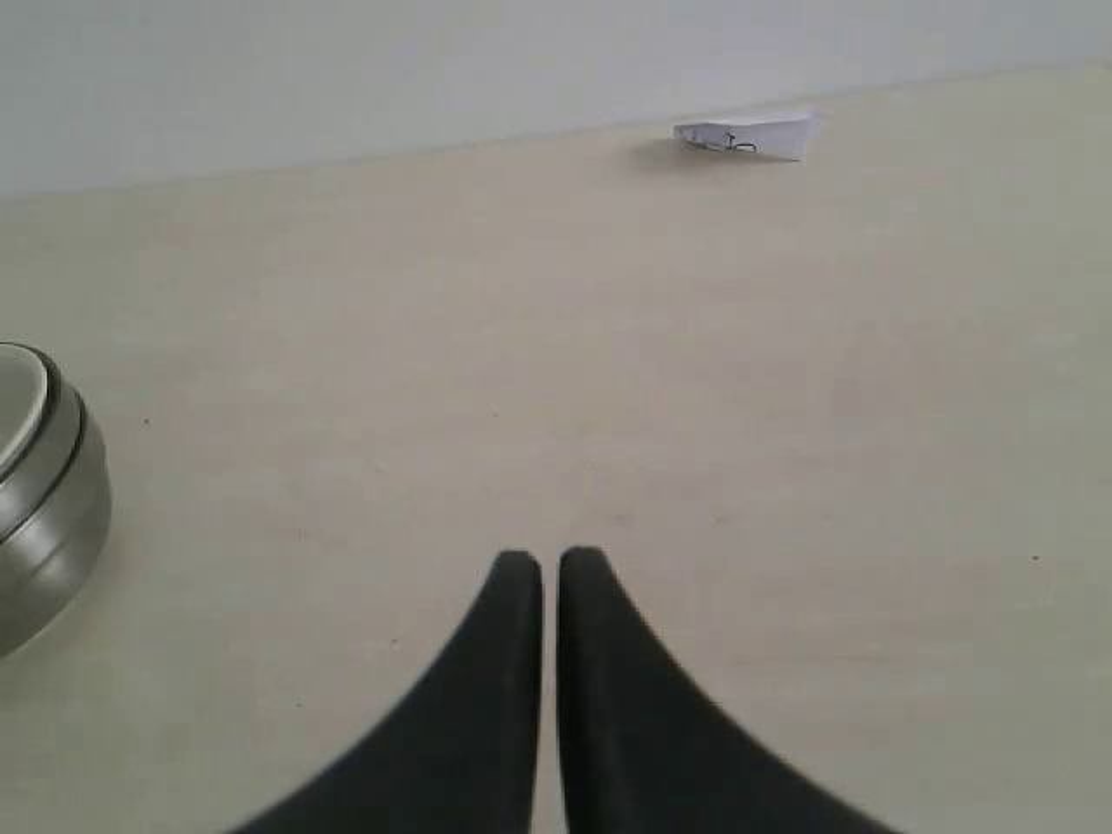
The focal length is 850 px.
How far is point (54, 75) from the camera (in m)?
0.62
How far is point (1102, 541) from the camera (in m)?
0.31
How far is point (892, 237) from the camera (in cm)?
47.8
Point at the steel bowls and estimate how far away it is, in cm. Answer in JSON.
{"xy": [44, 504], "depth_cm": 31.2}
